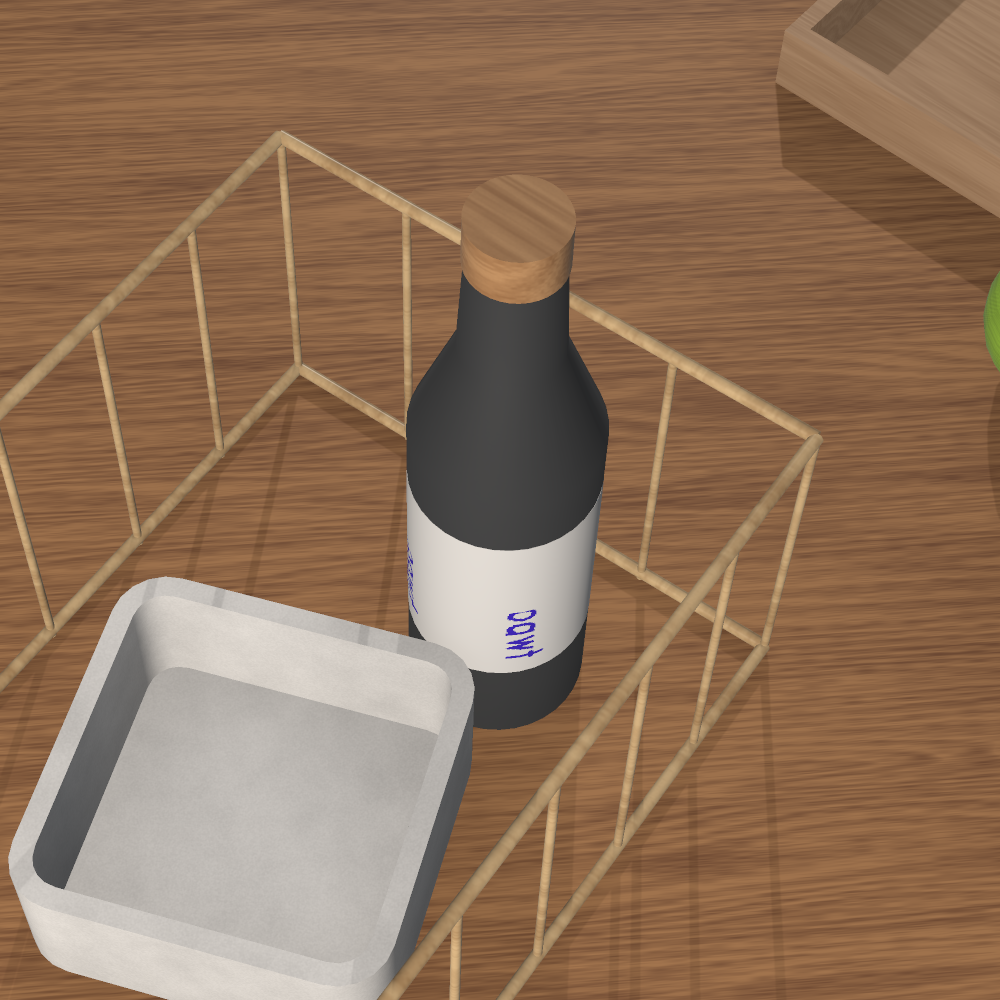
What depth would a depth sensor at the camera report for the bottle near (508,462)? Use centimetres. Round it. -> 64
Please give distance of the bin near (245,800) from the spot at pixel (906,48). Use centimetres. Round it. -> 43
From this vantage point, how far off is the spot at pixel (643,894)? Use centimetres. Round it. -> 73
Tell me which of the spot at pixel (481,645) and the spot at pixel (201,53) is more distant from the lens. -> spot at pixel (201,53)
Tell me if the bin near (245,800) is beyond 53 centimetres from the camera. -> yep
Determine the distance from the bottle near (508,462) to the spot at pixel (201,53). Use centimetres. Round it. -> 36
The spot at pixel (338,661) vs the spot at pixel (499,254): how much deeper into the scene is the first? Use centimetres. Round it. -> 16
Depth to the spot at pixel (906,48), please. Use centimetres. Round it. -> 94
